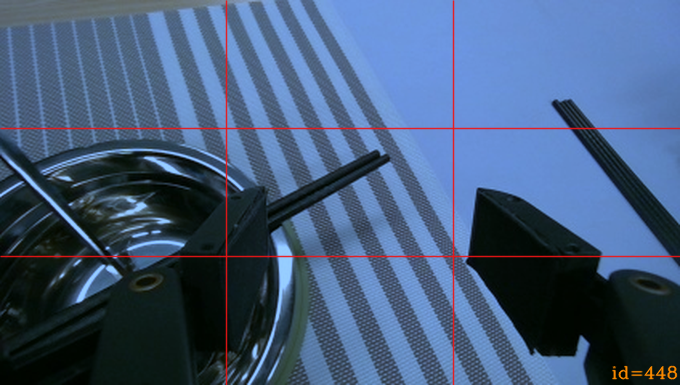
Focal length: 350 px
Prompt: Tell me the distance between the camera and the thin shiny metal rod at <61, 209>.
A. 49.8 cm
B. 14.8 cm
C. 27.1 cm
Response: B.

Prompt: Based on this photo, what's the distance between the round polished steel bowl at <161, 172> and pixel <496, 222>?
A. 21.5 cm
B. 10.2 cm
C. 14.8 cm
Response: C.

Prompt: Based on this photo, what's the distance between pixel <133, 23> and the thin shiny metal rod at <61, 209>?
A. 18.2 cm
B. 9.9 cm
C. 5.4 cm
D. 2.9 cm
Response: A.

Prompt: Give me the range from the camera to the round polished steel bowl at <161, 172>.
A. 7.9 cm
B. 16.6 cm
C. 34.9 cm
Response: B.

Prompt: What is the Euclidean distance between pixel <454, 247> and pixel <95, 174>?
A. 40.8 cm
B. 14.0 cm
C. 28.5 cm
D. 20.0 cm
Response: D.

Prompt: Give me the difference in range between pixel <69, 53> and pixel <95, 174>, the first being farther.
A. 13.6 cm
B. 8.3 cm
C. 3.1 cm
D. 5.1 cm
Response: B.

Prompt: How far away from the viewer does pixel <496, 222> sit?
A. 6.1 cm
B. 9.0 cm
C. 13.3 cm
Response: B.

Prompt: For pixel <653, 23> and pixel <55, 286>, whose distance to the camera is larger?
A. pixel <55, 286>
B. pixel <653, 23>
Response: B.

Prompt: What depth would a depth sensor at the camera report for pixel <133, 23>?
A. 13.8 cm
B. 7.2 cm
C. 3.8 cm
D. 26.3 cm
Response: D.

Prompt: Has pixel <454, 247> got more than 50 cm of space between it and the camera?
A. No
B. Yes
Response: A.

